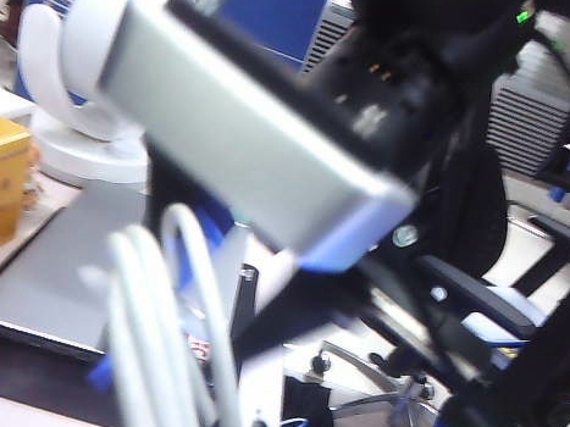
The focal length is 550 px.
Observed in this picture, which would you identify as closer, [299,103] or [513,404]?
[299,103]

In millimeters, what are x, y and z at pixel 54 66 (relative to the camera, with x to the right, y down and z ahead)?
(-295, -188, 717)

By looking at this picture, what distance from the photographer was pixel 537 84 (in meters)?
4.020

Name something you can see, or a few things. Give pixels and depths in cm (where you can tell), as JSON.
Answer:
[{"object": "white charging cable", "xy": [155, 344]}, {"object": "laptop", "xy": [53, 284], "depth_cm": 55.4}]

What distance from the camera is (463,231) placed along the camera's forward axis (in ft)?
4.633

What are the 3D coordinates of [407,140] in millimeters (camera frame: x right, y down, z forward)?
(42, -25, 188)

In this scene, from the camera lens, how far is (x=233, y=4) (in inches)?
88.69

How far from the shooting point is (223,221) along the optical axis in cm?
19.0

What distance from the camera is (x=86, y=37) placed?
691 mm

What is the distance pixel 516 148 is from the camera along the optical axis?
4.215 metres

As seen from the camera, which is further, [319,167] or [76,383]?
[76,383]

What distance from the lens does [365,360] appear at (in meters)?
1.640

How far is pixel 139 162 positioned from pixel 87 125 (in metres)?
0.088

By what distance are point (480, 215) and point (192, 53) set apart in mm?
1406

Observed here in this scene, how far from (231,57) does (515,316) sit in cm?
100.3

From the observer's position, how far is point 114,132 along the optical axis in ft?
2.692

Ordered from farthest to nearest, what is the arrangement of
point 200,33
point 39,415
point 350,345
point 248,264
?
point 350,345
point 248,264
point 39,415
point 200,33
